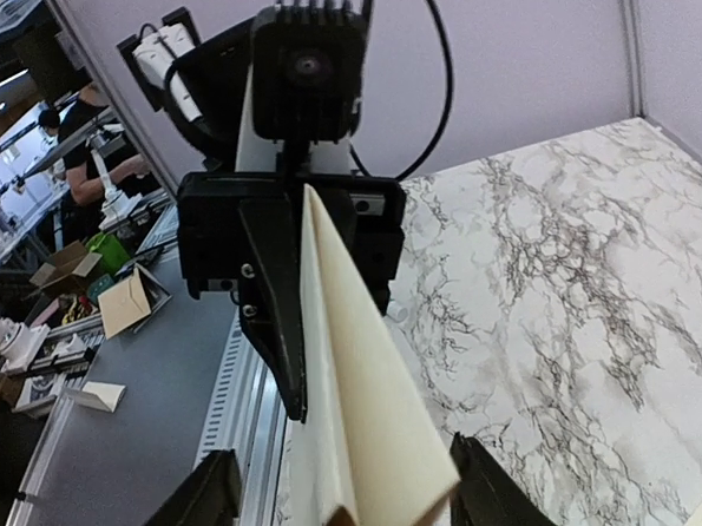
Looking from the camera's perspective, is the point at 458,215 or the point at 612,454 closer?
the point at 612,454

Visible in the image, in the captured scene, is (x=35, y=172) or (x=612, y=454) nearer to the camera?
(x=612, y=454)

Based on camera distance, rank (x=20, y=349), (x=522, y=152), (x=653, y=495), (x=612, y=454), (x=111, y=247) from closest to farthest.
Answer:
(x=653, y=495) → (x=612, y=454) → (x=522, y=152) → (x=20, y=349) → (x=111, y=247)

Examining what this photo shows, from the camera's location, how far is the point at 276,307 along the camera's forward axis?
0.13 m

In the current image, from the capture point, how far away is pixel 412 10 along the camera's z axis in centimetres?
61.4

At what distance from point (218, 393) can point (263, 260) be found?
46.6cm

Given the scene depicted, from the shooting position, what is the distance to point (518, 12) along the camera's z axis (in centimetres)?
60.4

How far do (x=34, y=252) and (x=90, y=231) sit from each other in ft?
1.83

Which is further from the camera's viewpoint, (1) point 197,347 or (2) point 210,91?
(1) point 197,347

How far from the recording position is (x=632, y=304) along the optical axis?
1.290 ft

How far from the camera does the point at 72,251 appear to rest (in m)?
2.54

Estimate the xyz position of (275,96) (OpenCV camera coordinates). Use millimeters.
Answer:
(-25, -56, 127)

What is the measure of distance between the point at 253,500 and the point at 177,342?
356mm

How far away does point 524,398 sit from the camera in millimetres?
376

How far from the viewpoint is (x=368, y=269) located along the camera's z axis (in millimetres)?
202

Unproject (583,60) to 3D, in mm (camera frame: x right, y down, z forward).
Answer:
(464, -397, 649)

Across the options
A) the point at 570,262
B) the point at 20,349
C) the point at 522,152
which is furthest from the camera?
the point at 20,349

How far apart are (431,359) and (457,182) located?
37.2 centimetres

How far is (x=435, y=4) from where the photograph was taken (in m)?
0.61

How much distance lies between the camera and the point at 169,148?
2.535 ft

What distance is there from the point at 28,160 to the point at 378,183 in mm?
4341

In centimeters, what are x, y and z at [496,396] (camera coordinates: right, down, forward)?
(15.1, 13.8, 38.9)

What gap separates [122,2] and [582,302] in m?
0.90
